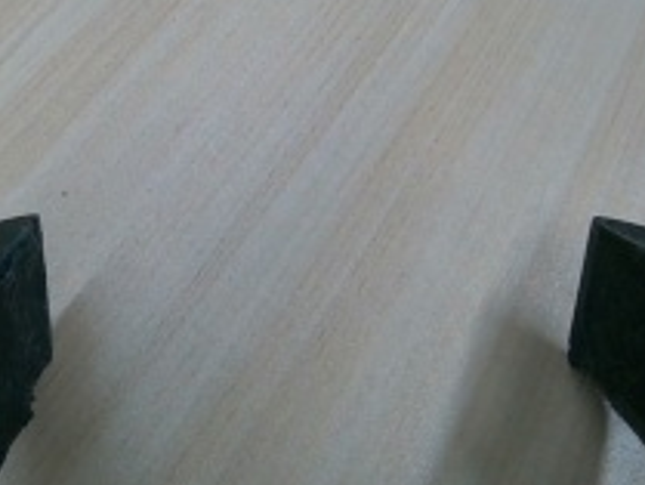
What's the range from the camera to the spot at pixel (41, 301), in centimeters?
approximately 8.4 centimeters

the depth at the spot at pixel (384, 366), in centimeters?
approximately 10.5 centimeters

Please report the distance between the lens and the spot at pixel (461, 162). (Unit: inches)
approximately 4.8 inches

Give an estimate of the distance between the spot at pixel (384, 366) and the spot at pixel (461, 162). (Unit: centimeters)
approximately 4.0 centimeters

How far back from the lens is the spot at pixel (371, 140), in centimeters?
approximately 12.2 centimeters

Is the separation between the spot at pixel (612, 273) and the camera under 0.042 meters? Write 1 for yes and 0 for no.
0

